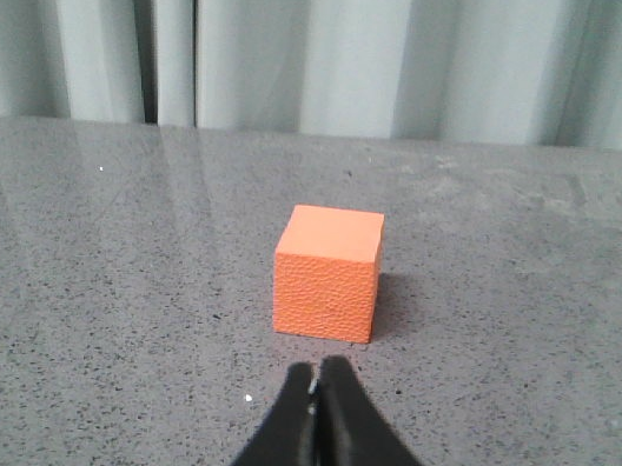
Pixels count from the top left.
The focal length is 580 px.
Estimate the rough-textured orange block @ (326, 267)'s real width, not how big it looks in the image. 60 mm
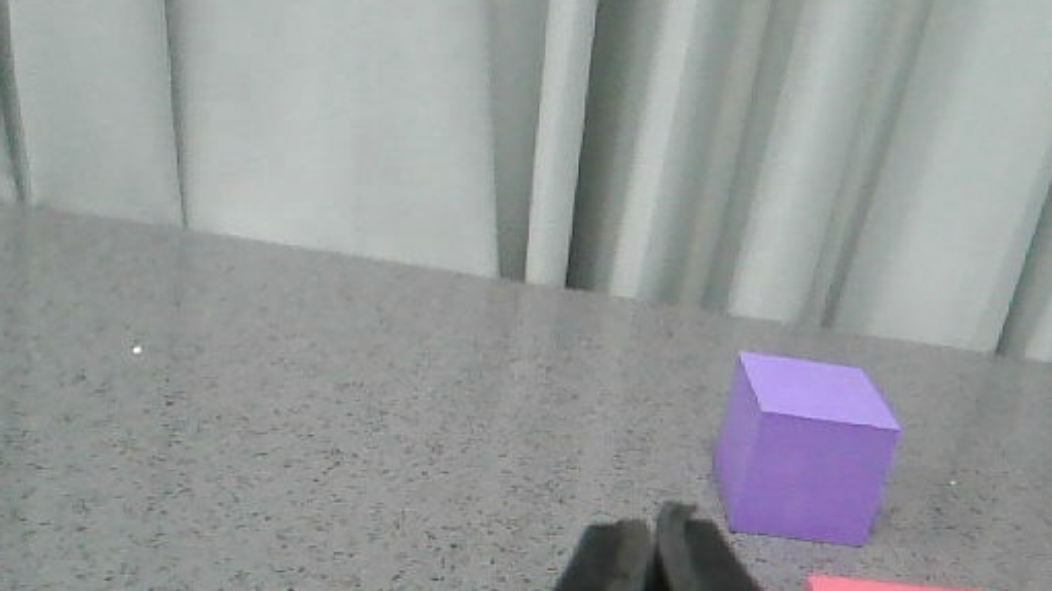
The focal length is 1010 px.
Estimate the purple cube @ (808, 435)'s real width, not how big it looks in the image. 81 mm
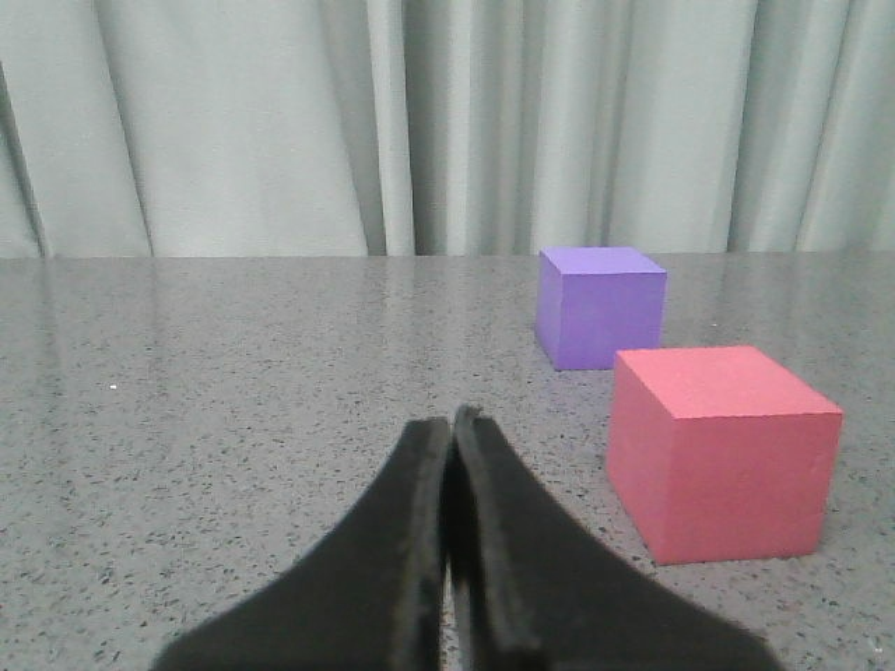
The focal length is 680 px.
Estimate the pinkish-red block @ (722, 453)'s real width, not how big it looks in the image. 85 mm
